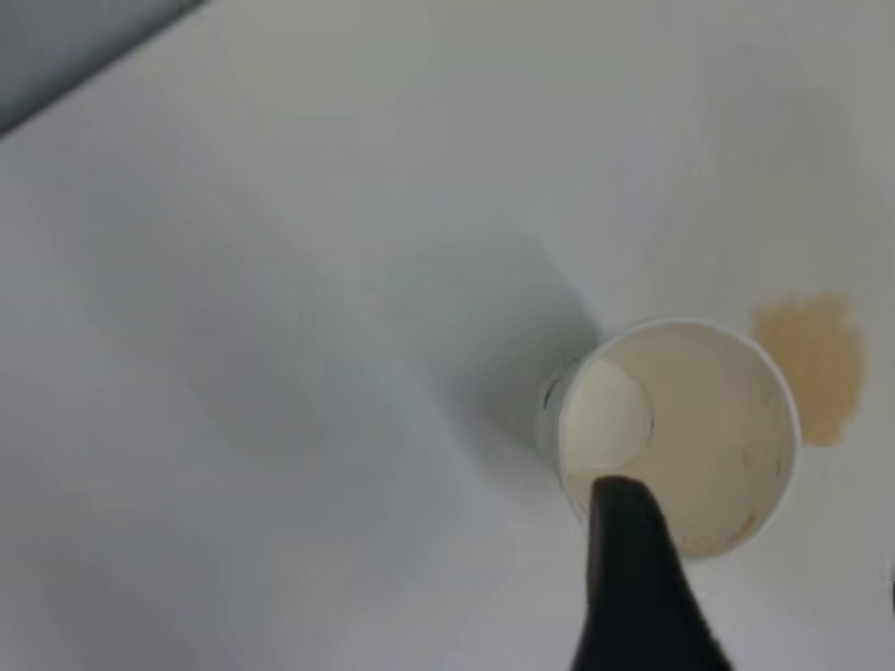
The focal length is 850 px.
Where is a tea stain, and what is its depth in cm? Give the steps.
Location: (814, 365)
Edge pixels: (791, 297), (851, 419)
Size in pixels = √((851 − 791)² + (419 − 297)²) = 136 px
True size ≈ 7.0 cm
Depth = focal length × true size / size in pixels = 850 × 7.0 / 136 = 43.8 cm
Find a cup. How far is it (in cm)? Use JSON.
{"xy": [678, 432], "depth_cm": 37.6}
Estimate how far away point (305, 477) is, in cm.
40.1
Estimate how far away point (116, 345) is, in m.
0.388
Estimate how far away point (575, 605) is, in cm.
41.9
